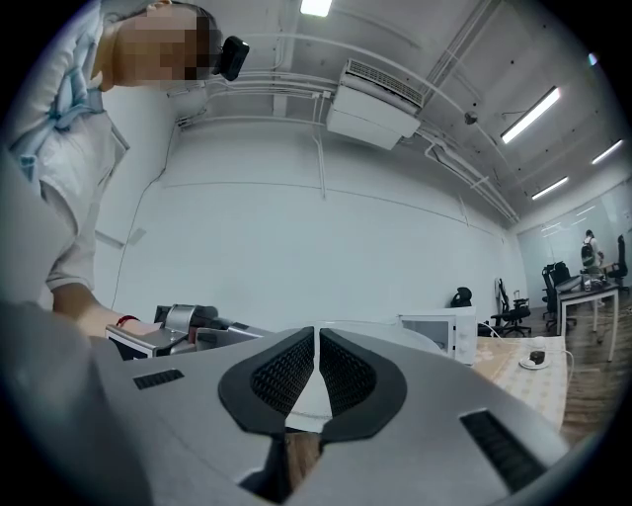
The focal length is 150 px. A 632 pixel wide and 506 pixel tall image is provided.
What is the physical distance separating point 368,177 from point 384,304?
137.9 cm

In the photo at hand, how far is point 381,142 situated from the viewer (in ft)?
4.86

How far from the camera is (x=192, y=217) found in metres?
1.05

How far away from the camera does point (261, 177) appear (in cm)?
126.2

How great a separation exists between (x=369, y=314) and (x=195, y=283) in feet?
4.62

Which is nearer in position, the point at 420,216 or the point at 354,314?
the point at 354,314

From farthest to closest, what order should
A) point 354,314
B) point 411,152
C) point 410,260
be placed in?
point 411,152
point 410,260
point 354,314

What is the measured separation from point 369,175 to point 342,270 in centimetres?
119.8

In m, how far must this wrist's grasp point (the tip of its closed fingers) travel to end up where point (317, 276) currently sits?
1.04

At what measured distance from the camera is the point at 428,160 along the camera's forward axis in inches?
82.47

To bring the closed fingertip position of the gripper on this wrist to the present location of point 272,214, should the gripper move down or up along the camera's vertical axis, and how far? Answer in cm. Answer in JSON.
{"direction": "up", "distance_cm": 37.8}

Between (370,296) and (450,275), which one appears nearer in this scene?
(370,296)

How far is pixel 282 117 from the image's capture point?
1.39 m

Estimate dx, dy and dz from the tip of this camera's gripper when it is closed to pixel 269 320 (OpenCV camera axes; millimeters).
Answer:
(-336, 428, 893)

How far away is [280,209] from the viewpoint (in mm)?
1221

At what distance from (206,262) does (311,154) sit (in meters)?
1.47

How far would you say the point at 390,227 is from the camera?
1.43 metres

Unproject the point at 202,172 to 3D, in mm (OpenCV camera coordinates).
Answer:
(-1126, -808, 1159)

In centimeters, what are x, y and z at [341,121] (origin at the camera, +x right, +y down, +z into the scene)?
(26.0, -141.0, 126.5)

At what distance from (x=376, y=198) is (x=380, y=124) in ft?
2.79

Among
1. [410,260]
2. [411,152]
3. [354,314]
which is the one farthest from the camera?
[411,152]

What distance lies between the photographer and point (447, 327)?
0.55 metres

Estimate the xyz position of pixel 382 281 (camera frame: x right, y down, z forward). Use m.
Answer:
(0.582, 0.240, 1.244)

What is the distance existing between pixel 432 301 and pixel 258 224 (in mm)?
1880

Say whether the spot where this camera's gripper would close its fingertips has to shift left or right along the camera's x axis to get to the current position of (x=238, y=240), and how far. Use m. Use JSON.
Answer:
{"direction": "left", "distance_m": 0.605}

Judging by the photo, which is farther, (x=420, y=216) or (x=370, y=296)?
(x=420, y=216)

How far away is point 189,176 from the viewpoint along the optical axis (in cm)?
112.2
